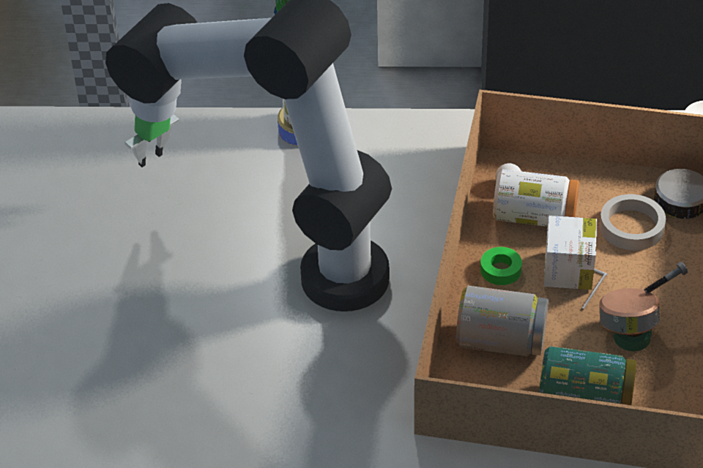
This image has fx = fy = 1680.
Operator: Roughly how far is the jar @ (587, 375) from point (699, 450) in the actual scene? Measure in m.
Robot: 0.18 meters
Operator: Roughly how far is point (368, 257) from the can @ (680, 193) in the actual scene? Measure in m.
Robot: 0.50 meters
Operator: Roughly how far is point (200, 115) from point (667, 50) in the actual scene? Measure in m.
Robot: 1.50 meters
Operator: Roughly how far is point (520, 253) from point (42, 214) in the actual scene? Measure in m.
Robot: 0.75 meters
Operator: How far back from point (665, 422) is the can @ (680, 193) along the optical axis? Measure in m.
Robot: 0.39 meters
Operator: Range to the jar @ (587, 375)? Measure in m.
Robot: 2.28 meters
